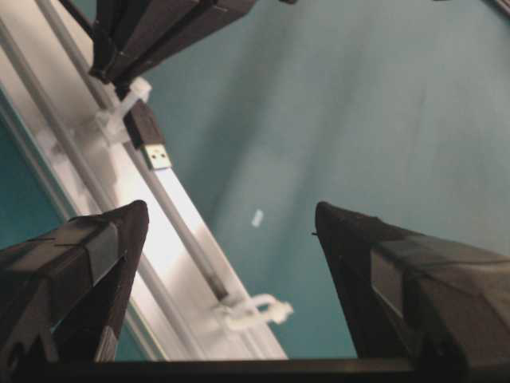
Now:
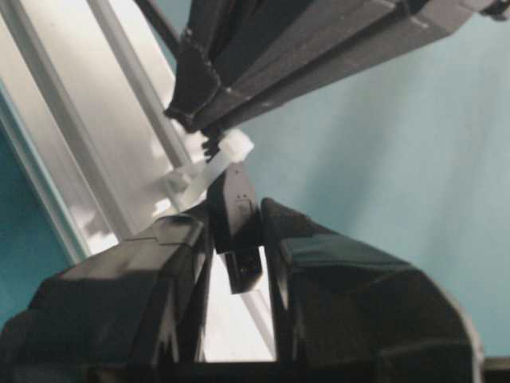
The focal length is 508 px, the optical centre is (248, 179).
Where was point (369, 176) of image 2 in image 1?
[255, 123]
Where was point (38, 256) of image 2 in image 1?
[16, 174]
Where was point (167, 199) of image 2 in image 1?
[99, 130]
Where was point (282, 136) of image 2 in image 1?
[187, 95]
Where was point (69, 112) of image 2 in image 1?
[31, 77]
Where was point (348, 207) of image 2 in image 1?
[239, 144]
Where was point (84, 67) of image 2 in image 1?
[38, 48]
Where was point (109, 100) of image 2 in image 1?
[56, 69]
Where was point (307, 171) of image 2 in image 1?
[206, 119]
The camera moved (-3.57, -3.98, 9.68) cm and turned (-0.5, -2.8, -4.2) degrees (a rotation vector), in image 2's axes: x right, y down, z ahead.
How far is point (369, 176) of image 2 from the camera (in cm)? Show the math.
Match in image 1: (255, 123)
Lens distortion: small
Corrected for the turn = (255, 123) rotated by (0.5, 2.8, 4.2) degrees = (284, 120)
Shift in x = 284 - 369 = -85 px
Pixels from centre = 284 - 248 = 36 px
Depth = (focal length * move right - pixels from centre * move ahead) / shift = (508 * (-3.57) - 36 * 9.68) / (-85) = (-1813.56 - 348.48) / (-85) = -2162.04 / (-85) = 25.4 cm
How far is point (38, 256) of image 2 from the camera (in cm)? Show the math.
Match in image 1: (16, 174)
Lens distortion: small
Corrected for the turn = (16, 174) rotated by (0.5, 2.8, 4.2) degrees = (46, 154)
Shift in y = 154 - 256 = -102 px
Pixels from centre = 154 - 179 = -25 px
Depth = (focal length * move down - pixels from centre * move ahead) / shift = (508 * (-3.98) - (-25) * 9.68) / (-102) = (-2021.84 - (-242)) / (-102) = -1779.84 / (-102) = 17.4 cm
